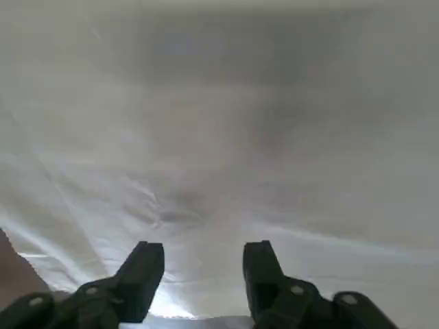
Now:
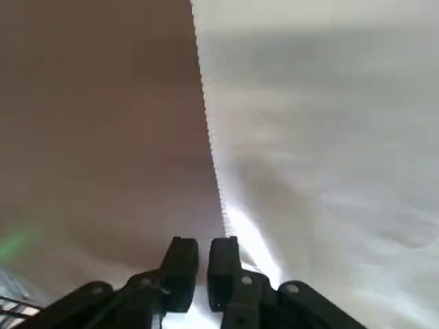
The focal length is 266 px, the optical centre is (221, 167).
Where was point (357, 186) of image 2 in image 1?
[67, 160]
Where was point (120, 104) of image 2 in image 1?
out of view
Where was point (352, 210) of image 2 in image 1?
[81, 187]
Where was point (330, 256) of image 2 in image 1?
[95, 237]
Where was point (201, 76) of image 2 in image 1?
out of view
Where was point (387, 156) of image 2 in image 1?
[71, 125]
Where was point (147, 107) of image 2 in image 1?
out of view
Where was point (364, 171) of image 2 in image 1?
[62, 143]
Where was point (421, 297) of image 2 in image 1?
[187, 266]
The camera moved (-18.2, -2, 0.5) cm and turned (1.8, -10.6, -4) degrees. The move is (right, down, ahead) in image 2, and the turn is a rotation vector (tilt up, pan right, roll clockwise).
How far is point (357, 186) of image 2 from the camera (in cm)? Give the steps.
In image 1: (67, 160)
Lens distortion: small
Without the rotation = (67, 160) rotated by (-1.8, 10.6, 4) degrees = (128, 160)
Disparity in x = 128 - 357 = -229 px
Pixels from centre = 128 - 221 = -93 px
Depth = (focal length * move right - pixels from centre * move ahead) / disparity = (266 * (-18.2) - (-93) * 0.5) / (-229) = (-4841.2 - (-46.5)) / (-229) = -4794.7 / (-229) = 20.9 cm
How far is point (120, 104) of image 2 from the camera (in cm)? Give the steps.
In image 1: out of view, so can't triangulate
Estimated depth ~ 23.5 cm
